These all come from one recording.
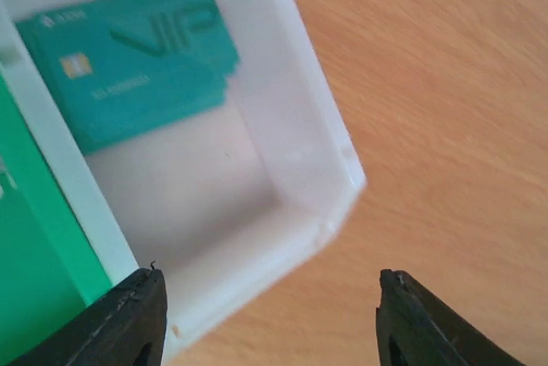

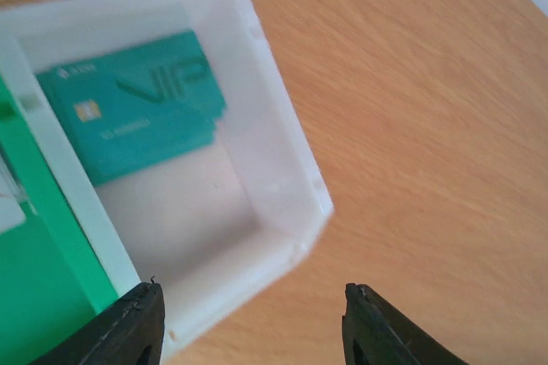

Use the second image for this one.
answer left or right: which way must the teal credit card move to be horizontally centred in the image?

right

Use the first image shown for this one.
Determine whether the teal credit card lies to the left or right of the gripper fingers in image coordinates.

left

